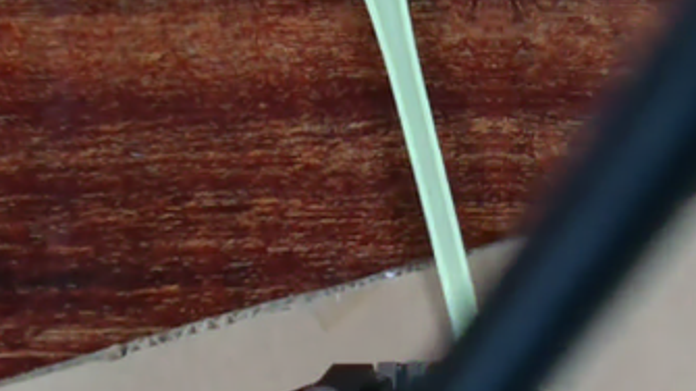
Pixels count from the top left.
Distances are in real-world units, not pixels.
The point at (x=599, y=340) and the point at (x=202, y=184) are 0.172 m apart.
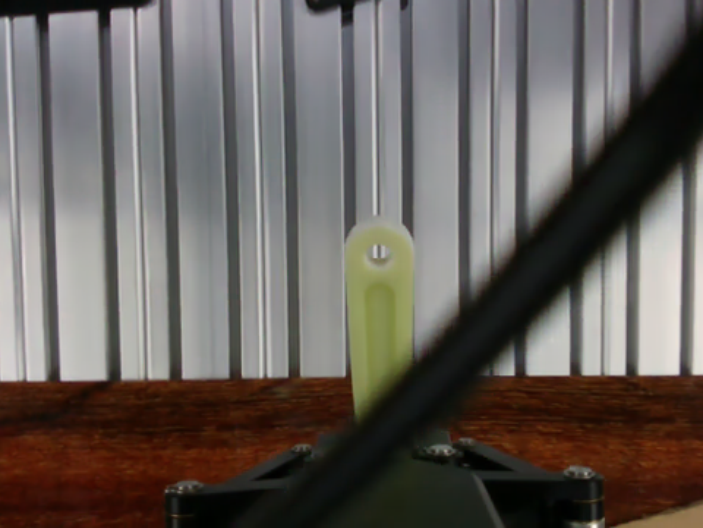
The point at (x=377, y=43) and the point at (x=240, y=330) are 0.216 m apart.
